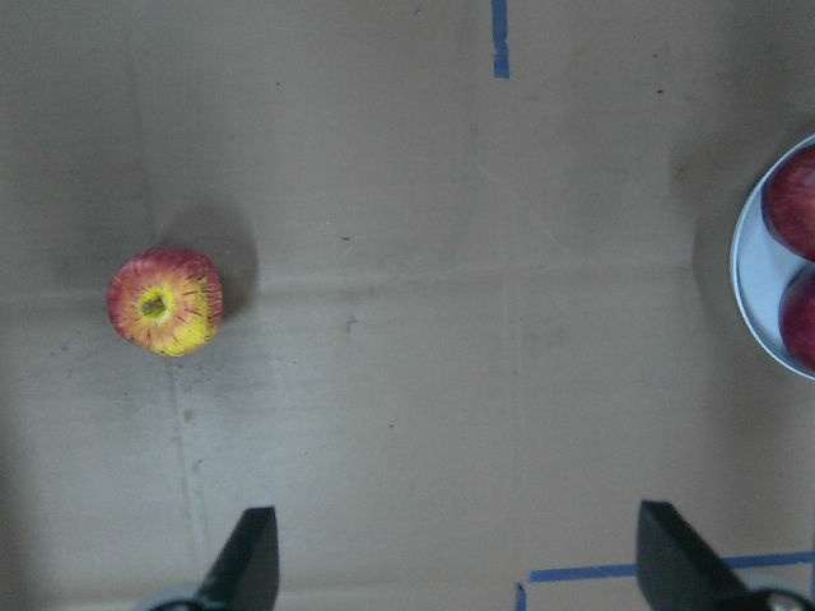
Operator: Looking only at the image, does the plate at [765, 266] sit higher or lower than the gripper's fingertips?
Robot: In the image, the plate at [765, 266] appears higher than the gripper's fingertips.
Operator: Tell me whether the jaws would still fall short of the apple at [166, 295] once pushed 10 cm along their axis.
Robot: Yes.
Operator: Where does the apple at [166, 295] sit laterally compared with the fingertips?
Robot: 16.2 cm to the left, more or less.
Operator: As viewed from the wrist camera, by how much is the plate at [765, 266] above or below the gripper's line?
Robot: Estimate: 6.0 cm up.
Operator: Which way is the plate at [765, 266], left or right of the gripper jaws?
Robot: Right!
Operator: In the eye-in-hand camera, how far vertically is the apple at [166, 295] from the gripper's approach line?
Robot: Jog 4.4 cm up.
